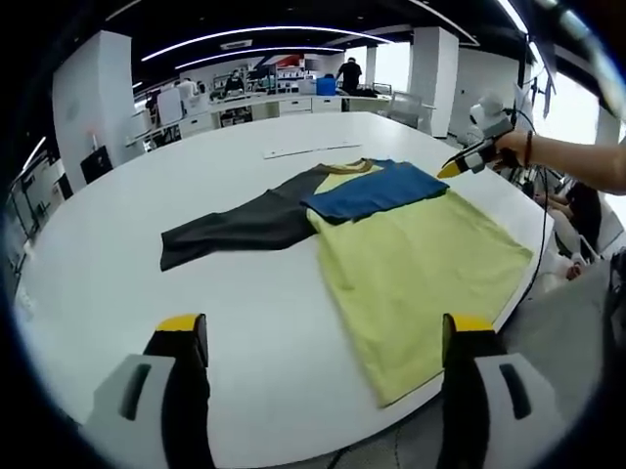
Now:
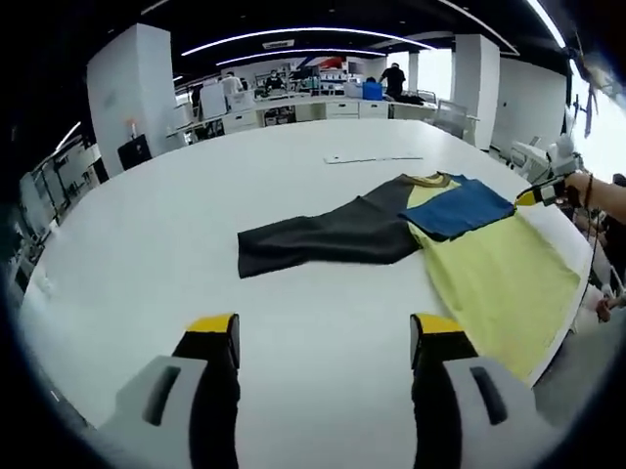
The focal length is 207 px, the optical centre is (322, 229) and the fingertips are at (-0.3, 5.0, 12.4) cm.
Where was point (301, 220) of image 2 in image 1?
[212, 216]
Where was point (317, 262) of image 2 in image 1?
[219, 252]
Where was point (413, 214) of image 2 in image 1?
[315, 200]
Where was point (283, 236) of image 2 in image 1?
[195, 232]
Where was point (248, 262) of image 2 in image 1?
[168, 257]
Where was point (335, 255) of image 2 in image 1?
[233, 244]
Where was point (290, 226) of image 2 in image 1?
[201, 222]
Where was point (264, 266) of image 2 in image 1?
[178, 259]
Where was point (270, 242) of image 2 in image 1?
[184, 238]
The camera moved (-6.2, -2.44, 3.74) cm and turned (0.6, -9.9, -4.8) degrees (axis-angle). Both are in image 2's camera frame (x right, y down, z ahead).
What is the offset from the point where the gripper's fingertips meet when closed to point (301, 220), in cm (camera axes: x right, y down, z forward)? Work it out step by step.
In image 1: (212, 216)
Lens distortion: too large to triangulate
Estimated depth: about 30.9 cm
Right of the camera = (x - centre x) * depth / focal length = (301 - 322) * 30.9 / 207 = -3.1 cm
Down from the camera = (y - centre y) * depth / focal length = (220 - 229) * 30.9 / 207 = -1.3 cm
Offset = (right, down, depth) - fingertips = (-3.1, -1.3, 30.9) - (-0.3, 5.0, 12.4) = (-2.8, -6.3, 18.5) cm
Between the fingers? no
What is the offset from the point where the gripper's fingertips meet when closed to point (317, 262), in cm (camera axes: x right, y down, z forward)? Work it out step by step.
In image 1: (219, 252)
Lens distortion: too large to triangulate
Estimated depth: about 25.4 cm
Right of the camera = (x - centre x) * depth / focal length = (317 - 322) * 25.4 / 207 = -0.6 cm
Down from the camera = (y - centre y) * depth / focal length = (262 - 229) * 25.4 / 207 = 4.0 cm
Offset = (right, down, depth) - fingertips = (-0.6, 4.0, 25.4) - (-0.3, 5.0, 12.4) = (-0.3, -1.0, 13.0) cm
Between the fingers? no
